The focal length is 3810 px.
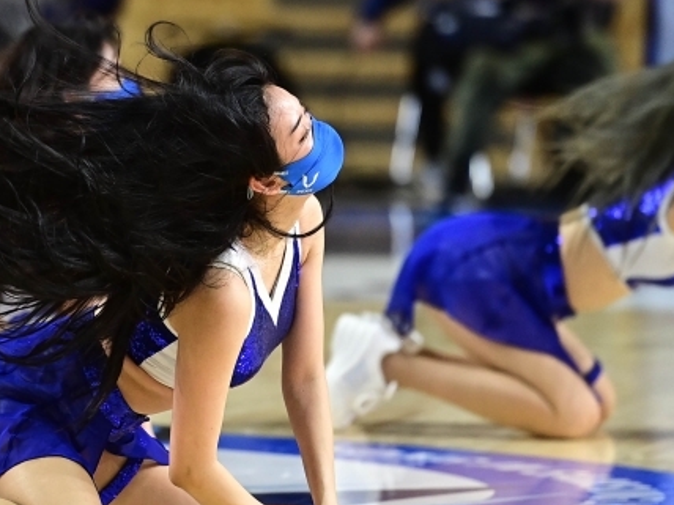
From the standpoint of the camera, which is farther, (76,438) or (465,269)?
(465,269)

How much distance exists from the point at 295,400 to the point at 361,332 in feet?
11.6

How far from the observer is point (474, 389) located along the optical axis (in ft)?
32.6

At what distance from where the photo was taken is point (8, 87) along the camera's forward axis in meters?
7.83

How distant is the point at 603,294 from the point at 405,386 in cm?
63

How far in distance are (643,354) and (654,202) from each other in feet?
9.41

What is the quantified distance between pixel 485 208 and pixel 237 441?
11.7 metres

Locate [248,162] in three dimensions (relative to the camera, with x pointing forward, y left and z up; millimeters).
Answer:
(6232, 145, 147)

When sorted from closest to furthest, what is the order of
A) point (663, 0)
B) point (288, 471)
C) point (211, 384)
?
1. point (211, 384)
2. point (288, 471)
3. point (663, 0)

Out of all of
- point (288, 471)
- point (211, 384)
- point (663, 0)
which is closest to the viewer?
point (211, 384)

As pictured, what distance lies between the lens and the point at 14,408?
655 centimetres

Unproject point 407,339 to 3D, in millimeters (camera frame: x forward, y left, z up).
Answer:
(10162, -187, -231)

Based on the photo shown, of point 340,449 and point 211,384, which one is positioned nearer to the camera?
point 211,384

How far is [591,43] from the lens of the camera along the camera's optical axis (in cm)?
1959

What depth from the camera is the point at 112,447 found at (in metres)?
6.83

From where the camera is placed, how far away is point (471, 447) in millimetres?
9457

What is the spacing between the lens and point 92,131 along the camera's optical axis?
6.40m

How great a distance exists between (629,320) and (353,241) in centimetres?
506

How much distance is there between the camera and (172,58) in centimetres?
648

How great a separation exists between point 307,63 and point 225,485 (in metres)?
18.8

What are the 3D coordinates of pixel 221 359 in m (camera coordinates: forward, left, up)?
(6.15, 0.19, -0.17)

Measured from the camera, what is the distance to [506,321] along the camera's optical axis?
32.7 feet

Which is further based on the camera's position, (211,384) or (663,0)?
(663,0)
